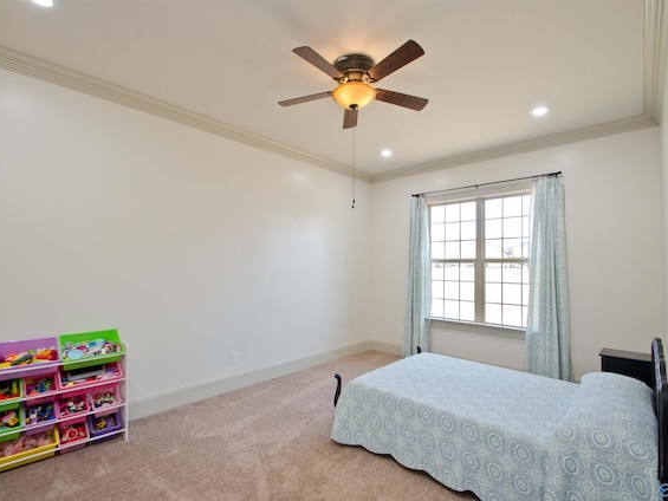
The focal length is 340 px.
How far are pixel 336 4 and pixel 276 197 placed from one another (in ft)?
8.13

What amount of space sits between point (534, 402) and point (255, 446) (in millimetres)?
1994

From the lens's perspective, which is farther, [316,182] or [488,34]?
[316,182]

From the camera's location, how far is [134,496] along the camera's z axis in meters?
2.00

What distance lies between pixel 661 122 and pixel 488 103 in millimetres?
1492

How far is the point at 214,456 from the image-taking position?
2428 mm

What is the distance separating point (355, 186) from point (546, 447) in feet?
13.7

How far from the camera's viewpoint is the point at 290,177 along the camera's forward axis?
437 cm

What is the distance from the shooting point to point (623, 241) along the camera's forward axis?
3502 millimetres

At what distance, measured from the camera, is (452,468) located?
2.09m

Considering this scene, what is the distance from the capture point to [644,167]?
341 centimetres

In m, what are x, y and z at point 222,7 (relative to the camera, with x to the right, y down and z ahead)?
(-0.64, -1.41, 1.97)

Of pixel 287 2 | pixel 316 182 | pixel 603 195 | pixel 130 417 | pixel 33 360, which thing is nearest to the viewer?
pixel 287 2

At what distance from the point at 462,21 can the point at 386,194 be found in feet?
11.2

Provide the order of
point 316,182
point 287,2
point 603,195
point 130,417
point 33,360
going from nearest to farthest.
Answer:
point 287,2 < point 33,360 < point 130,417 < point 603,195 < point 316,182

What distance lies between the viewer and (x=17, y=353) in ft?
7.87

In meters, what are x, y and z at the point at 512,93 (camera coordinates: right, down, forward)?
(1.52, -1.34, 2.95)

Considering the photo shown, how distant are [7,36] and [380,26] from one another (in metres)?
2.42

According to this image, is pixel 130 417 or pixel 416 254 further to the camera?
pixel 416 254

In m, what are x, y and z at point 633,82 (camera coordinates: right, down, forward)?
(2.38, -1.34, 2.77)

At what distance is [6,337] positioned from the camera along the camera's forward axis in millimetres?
2391

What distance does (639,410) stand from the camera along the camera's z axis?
5.85ft

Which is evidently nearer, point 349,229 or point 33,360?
point 33,360
